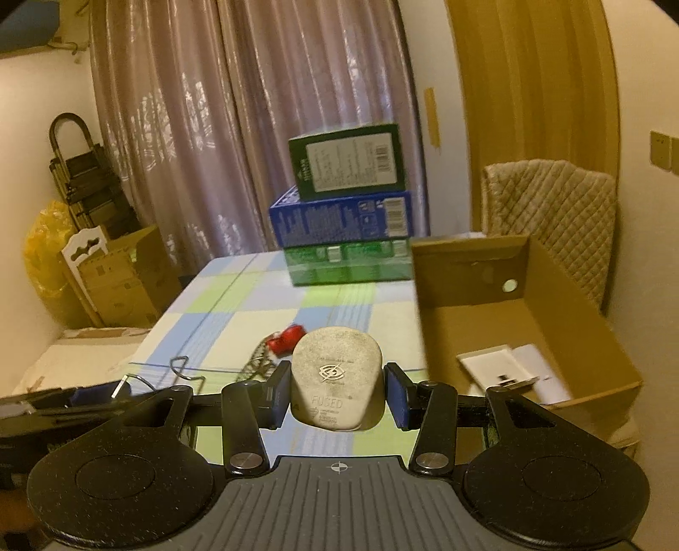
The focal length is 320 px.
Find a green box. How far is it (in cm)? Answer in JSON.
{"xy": [359, 261], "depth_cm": 64.2}
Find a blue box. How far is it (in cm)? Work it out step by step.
Pixel: (371, 217)
Endpoints: (270, 219), (411, 207)
Apparent size = √((411 - 270)² + (219 - 207)²) = 142 px
Real size ≈ 27.8 cm
Distance from the camera = focal length × real size / apparent size = 320 × 27.8 / 142 = 62.6 cm
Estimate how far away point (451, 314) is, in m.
0.528
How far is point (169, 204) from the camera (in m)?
1.714
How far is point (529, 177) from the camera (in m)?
0.640
